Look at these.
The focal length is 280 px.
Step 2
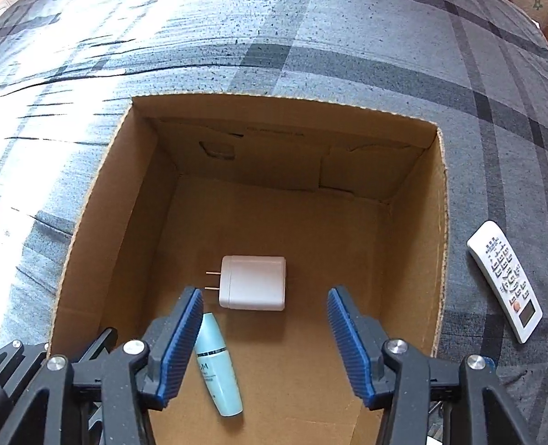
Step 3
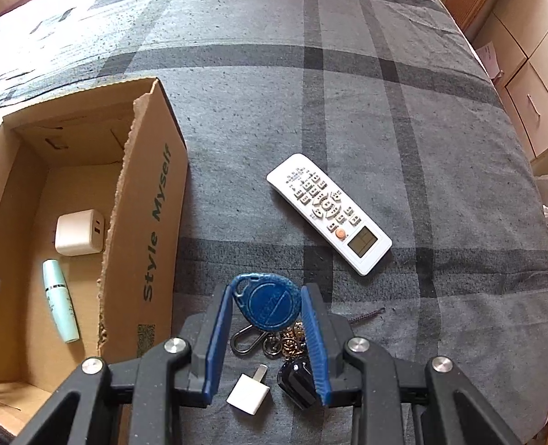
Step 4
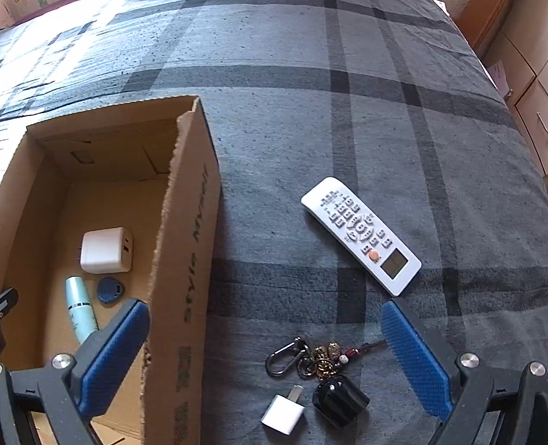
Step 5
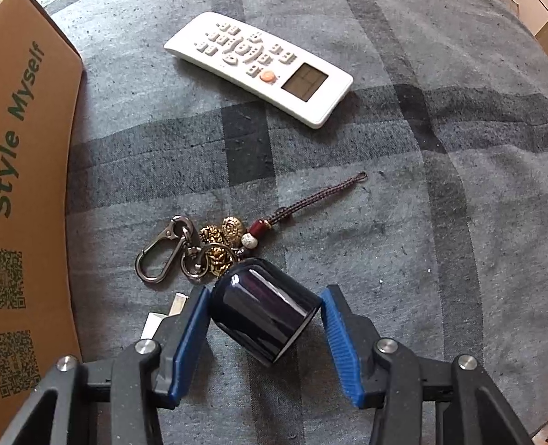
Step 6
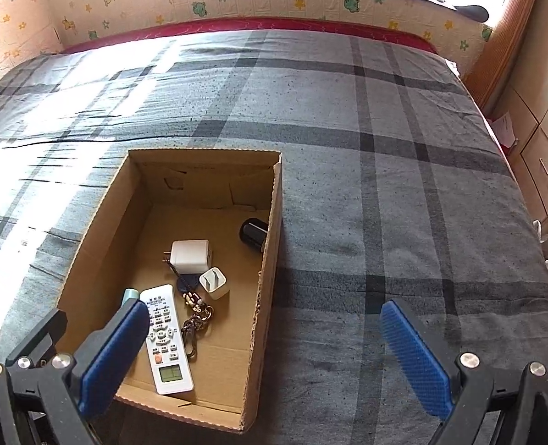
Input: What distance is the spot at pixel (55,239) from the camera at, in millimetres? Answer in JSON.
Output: {"result_mm": 394}
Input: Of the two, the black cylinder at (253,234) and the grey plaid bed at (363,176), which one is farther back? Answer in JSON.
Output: {"result": "grey plaid bed"}
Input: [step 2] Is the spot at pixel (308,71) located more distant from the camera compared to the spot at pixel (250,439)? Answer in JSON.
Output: {"result": true}
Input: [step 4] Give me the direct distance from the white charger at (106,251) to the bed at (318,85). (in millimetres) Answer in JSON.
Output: {"result_mm": 341}
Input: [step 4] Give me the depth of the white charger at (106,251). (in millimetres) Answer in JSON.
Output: {"result_mm": 237}
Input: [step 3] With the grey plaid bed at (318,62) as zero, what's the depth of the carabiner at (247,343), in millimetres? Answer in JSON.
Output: {"result_mm": -115}
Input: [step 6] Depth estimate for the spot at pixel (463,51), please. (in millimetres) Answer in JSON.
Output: {"result_mm": 961}
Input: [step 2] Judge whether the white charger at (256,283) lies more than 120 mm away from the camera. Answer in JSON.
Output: {"result": true}
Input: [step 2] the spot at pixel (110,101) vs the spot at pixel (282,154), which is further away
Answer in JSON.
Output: {"result": "spot at pixel (110,101)"}
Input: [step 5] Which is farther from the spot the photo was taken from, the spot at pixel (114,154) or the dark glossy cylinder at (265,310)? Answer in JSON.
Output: {"result": "spot at pixel (114,154)"}
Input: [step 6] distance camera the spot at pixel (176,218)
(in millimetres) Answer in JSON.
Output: {"result_mm": 417}
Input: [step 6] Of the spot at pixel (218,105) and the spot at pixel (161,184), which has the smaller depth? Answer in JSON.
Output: {"result": "spot at pixel (161,184)"}
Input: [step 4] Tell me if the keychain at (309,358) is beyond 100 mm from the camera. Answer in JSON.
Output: {"result": true}
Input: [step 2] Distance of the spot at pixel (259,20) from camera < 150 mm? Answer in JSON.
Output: {"result": false}
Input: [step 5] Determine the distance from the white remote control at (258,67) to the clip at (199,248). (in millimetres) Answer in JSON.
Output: {"result_mm": 116}
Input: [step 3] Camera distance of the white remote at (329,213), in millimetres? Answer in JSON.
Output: {"result_mm": 260}
